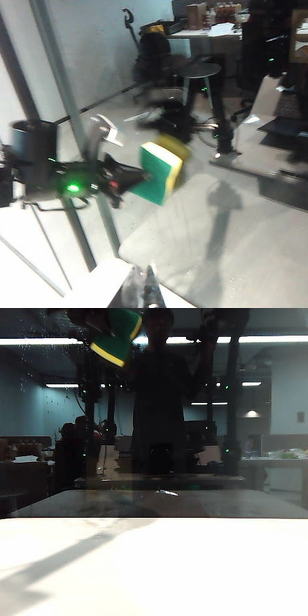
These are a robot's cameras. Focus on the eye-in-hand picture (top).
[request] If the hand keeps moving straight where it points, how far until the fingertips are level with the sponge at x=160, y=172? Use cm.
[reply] 34.9
